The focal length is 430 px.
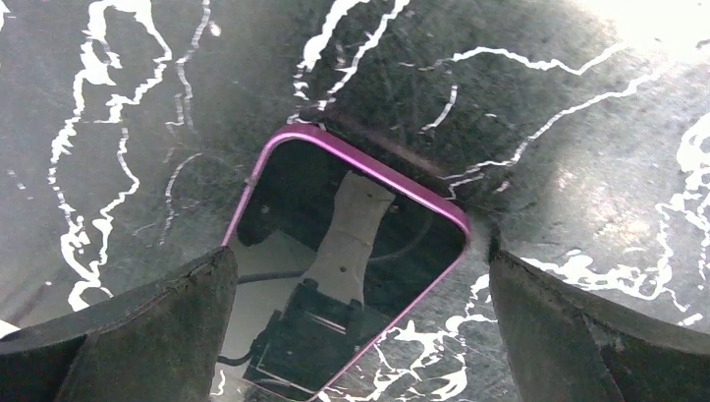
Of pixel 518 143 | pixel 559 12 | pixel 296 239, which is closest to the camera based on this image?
pixel 559 12

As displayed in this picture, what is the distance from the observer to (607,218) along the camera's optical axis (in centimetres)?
13.1

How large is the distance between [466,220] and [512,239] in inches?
0.75

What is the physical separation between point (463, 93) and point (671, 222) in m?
0.078

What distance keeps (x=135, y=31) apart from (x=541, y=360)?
5.62 inches

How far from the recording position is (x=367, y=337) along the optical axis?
0.181m

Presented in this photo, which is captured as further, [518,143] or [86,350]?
[518,143]

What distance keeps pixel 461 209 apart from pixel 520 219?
0.020m

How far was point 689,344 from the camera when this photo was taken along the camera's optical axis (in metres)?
0.064

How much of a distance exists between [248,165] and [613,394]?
118 millimetres

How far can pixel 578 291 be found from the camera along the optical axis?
10.0 cm

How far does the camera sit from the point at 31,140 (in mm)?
156

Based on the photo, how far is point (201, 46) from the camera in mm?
123

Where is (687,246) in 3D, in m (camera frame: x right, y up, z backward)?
(0.107, -0.014, -0.131)

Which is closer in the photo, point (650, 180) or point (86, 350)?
point (86, 350)

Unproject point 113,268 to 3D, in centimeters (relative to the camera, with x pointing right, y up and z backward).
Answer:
(-10.8, -3.0, -19.2)

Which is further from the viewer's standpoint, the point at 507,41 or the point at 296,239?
the point at 296,239

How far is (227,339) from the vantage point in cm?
20.8

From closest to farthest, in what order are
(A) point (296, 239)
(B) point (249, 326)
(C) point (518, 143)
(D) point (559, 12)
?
1. (D) point (559, 12)
2. (C) point (518, 143)
3. (A) point (296, 239)
4. (B) point (249, 326)

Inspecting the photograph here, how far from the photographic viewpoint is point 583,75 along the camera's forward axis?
108 millimetres

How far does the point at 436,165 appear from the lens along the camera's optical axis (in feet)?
0.431

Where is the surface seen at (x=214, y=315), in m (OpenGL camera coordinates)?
(-0.042, -0.035, -0.128)
